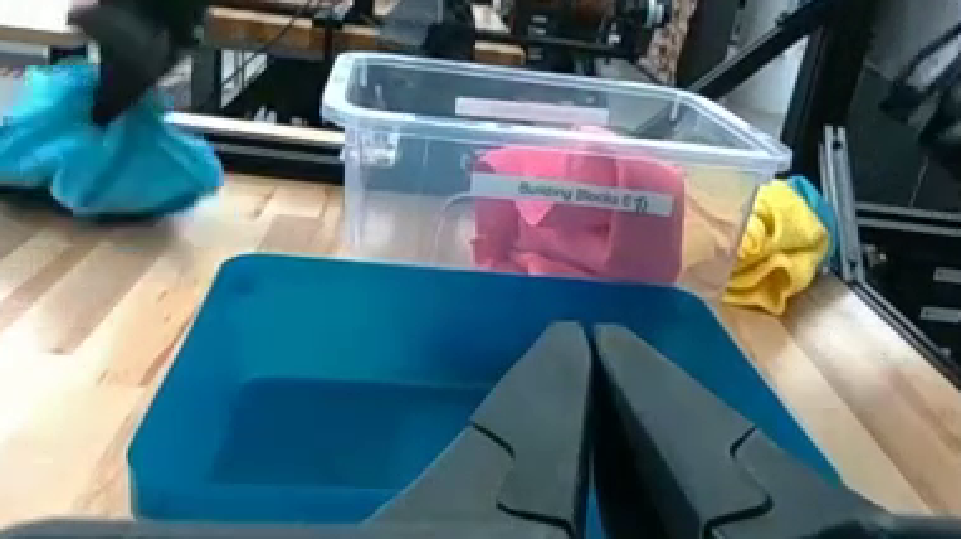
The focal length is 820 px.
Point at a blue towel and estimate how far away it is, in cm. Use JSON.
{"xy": [132, 167], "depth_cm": 58.8}
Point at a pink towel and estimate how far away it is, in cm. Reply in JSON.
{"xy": [542, 238], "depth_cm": 45.1}
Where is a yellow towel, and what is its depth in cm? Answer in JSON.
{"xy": [786, 232], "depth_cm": 65.8}
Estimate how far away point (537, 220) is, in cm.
44.6
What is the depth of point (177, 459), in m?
0.310
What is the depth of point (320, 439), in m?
0.398
